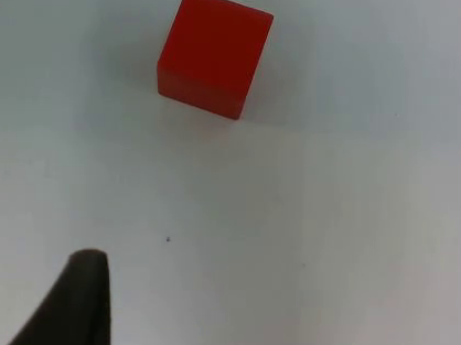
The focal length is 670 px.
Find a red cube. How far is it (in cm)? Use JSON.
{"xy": [216, 52], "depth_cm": 34.4}
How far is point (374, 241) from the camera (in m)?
0.360
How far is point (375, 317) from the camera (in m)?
0.349
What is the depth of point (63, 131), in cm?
38.5
